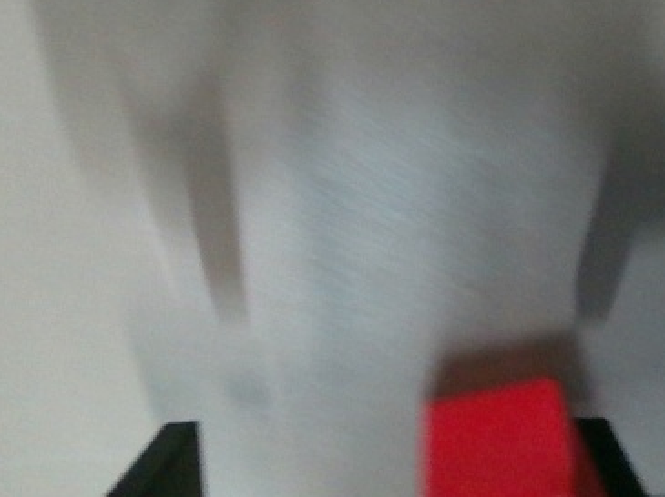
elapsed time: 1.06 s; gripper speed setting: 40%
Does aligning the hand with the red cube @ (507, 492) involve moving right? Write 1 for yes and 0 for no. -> 1
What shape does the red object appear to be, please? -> Block-like, similar to a cube
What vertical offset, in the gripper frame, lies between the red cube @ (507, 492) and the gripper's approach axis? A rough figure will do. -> 0.01 m down
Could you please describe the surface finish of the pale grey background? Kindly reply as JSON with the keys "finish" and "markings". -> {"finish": "smooth, with a slight sheen", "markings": "blurry darker shadows or reflections"}
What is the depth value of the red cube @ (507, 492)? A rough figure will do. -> about 0.16 m
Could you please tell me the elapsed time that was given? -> The elapsed time given is 1.06 s.
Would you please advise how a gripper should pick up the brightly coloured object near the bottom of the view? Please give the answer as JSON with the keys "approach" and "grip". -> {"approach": "move in slowly and line the jaws up with two opposite sides", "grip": "close gently until it is held firmly, then lift"}
